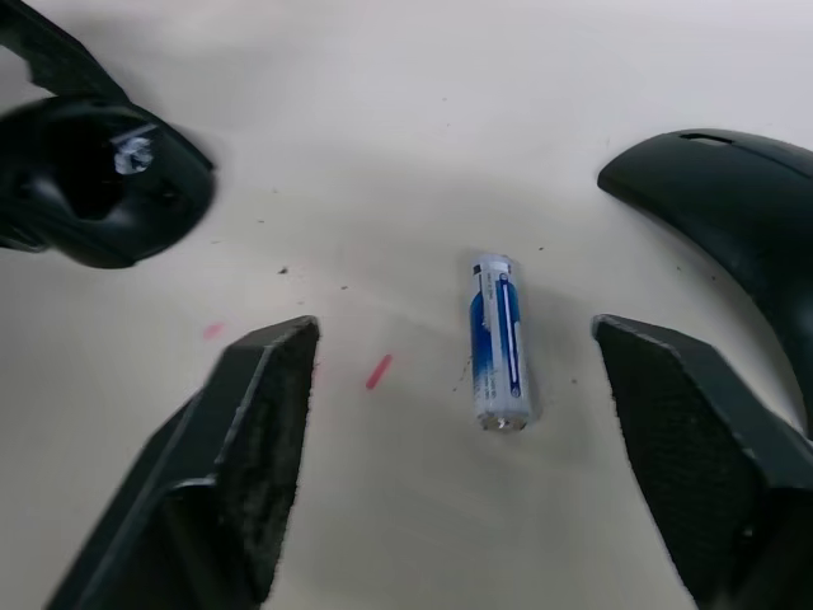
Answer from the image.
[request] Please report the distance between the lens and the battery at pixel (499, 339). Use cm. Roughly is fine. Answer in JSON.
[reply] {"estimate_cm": 13}
